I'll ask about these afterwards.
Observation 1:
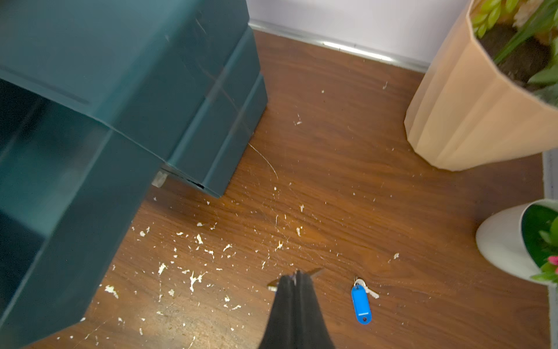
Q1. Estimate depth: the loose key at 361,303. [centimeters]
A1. Somewhere near 28.7 centimetres.

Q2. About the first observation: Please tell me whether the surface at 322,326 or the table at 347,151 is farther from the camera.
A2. I'd go with the table at 347,151.

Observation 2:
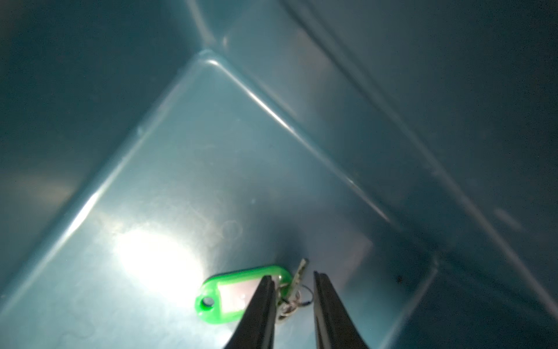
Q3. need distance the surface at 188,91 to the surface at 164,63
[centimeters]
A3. 1.5 centimetres

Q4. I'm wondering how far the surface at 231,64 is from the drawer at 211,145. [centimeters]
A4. About 4.0 centimetres apart.

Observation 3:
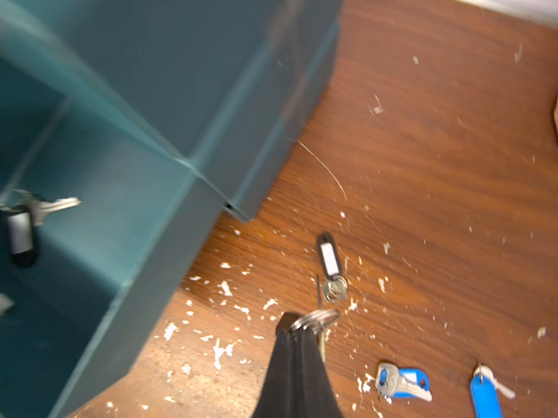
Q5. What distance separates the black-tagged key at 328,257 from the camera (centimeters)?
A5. The black-tagged key at 328,257 sits about 25.0 centimetres away.

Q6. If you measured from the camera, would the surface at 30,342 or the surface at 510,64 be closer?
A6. The closer one is the surface at 30,342.

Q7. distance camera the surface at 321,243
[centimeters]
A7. I'd estimate 25.7 centimetres.

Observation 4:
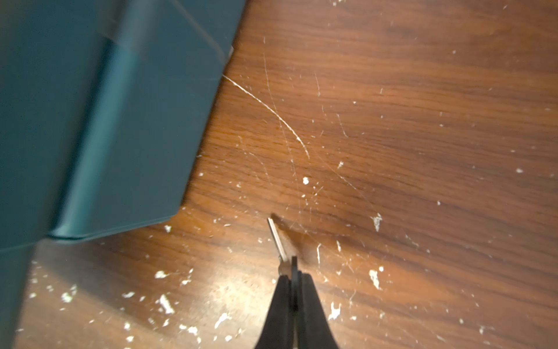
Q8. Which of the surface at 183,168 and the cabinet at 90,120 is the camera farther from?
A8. I think the surface at 183,168.

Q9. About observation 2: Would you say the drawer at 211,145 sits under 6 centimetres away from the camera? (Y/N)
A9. N.

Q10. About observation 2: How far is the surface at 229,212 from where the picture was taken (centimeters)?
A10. Maybe 10.9 centimetres.

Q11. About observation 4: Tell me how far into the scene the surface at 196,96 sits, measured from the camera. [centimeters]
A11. 14.3 centimetres from the camera.

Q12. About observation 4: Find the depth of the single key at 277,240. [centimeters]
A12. Roughly 14.9 centimetres from the viewpoint.

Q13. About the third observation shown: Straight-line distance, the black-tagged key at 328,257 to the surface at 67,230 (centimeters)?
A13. Around 24.5 centimetres, point to point.

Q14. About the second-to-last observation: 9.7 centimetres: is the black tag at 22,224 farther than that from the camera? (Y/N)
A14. Y.

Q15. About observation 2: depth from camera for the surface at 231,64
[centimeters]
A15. It's roughly 10.1 centimetres from the lens.

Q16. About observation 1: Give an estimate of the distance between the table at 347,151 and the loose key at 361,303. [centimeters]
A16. My estimate is 23.9 centimetres.

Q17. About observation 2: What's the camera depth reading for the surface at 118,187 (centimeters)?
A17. 9.6 centimetres.

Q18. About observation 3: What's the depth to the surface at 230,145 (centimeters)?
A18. The depth is 14.5 centimetres.

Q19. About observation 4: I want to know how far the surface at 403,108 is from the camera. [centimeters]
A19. The camera is 14.9 centimetres from the surface at 403,108.

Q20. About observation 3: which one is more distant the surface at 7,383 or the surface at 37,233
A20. The surface at 37,233 is deeper.

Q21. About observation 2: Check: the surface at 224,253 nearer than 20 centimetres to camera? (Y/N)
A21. Y.

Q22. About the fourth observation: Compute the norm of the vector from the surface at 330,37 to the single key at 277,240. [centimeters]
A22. approx 15.8 centimetres

